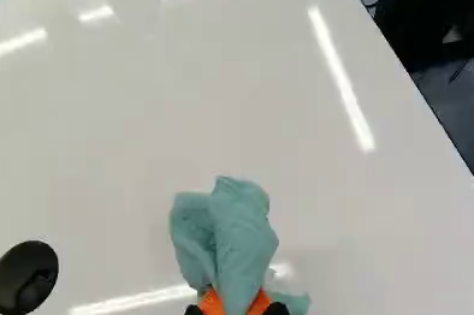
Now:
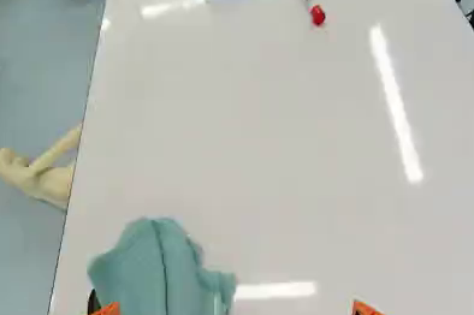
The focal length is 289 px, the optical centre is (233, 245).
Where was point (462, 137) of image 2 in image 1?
[330, 71]
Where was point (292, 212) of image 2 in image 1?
[179, 162]
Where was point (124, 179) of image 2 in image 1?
[19, 159]
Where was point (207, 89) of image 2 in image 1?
[95, 62]
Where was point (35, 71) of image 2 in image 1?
out of view
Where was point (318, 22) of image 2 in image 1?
out of view
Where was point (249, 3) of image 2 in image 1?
out of view
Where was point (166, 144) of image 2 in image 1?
[58, 120]
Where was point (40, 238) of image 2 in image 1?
out of view
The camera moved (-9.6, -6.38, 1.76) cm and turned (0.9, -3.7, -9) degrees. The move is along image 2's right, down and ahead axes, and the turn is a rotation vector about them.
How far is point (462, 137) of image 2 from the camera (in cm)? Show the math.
Match in image 1: (330, 71)
Lens distortion: small
Corrected for the turn = (330, 71) rotated by (-0.9, 3.7, 9) degrees = (377, 92)
Disparity in x = 377 - 462 = -85 px
Pixels from centre = 377 - 233 = 144 px
Depth = (focal length * move right - pixels from centre * move ahead) / disparity = (289 * (-9.6) - 144 * 1.76) / (-85) = (-2774.4 - 253.44) / (-85) = -3027.84 / (-85) = 35.6 cm
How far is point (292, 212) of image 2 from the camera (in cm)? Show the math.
Match in image 1: (179, 162)
Lens distortion: small
Corrected for the turn = (179, 162) rotated by (-0.9, 3.7, 9) degrees = (211, 162)
Disparity in x = 211 - 292 = -81 px
Pixels from centre = 211 - 233 = -22 px
Depth = (focal length * move right - pixels from centre * move ahead) / disparity = (289 * (-9.6) - (-22) * 1.76) / (-81) = (-2774.4 - (-38.72)) / (-81) = -2735.68 / (-81) = 33.8 cm
